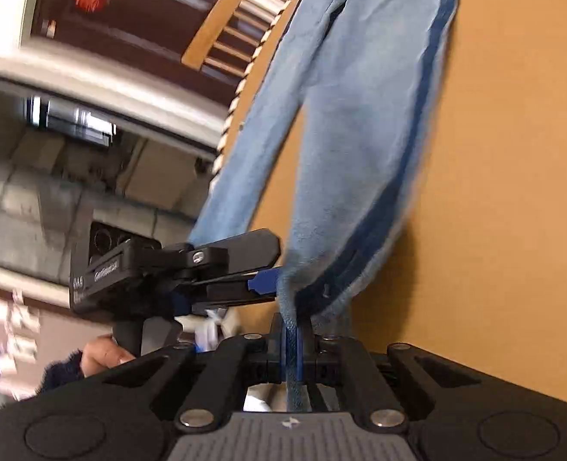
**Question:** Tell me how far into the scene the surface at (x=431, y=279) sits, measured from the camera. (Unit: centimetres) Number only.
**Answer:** 20.9

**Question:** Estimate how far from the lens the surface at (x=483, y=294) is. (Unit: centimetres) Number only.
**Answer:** 17.5

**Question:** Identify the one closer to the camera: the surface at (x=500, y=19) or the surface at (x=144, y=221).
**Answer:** surface at (x=500, y=19)

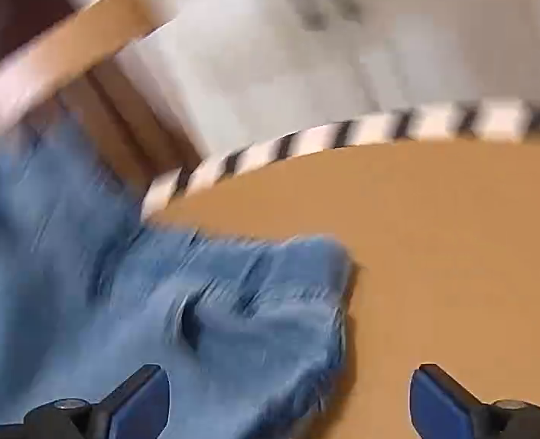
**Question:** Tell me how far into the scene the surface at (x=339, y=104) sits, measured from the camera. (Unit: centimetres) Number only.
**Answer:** 108.0

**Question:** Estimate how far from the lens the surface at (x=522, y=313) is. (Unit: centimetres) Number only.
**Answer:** 22.0

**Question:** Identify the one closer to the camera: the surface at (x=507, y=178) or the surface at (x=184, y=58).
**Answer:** surface at (x=507, y=178)

